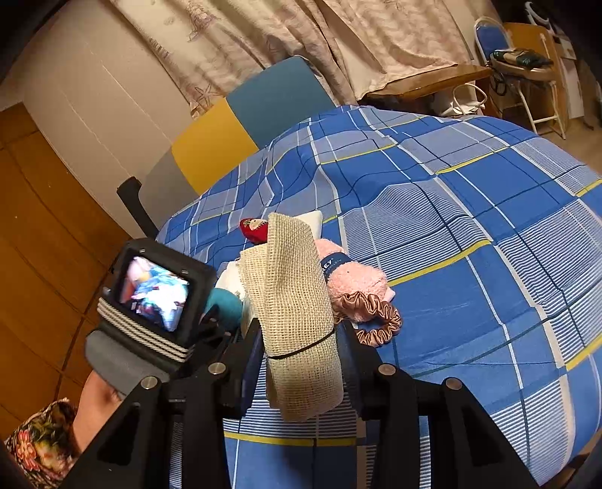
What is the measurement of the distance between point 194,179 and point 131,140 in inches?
25.64

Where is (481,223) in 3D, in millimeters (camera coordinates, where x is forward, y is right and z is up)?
(201, 208, 45)

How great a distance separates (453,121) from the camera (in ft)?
1.16

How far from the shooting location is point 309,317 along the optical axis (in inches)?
4.37

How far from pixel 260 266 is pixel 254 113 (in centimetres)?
97.1

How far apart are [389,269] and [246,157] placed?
0.89 meters

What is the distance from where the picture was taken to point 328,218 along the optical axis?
1.221ft

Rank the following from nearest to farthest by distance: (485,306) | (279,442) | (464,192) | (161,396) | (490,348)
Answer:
(161,396), (490,348), (485,306), (279,442), (464,192)

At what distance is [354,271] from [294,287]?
124 millimetres

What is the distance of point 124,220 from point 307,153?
1620mm

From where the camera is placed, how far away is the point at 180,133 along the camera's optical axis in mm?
1050

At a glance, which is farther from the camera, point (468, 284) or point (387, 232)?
point (387, 232)

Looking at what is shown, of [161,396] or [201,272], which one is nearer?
[161,396]

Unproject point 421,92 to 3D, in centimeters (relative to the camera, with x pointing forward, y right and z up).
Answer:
(54.4, 41.5, 58.2)

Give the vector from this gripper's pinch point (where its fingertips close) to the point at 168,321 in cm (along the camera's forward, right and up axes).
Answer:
(2.2, -10.0, -0.7)

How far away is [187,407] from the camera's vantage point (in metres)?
0.06

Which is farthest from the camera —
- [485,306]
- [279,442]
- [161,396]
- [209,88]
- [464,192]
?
[209,88]

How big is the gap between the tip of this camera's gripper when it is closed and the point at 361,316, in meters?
0.09

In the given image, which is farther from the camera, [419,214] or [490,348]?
[419,214]

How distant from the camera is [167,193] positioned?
1.04 metres

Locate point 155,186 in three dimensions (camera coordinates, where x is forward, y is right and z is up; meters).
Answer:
(1.034, -0.777, 0.415)

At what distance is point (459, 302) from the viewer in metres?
0.17

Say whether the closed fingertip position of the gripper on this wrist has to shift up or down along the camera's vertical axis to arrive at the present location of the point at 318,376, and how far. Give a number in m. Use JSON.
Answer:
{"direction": "down", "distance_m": 0.018}

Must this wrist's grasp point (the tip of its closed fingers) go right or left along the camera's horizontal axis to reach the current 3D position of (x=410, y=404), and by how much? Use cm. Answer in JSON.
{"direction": "right", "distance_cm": 3.3}

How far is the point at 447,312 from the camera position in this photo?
17.4cm

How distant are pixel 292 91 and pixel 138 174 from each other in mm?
1109

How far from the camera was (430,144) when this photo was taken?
0.34 m
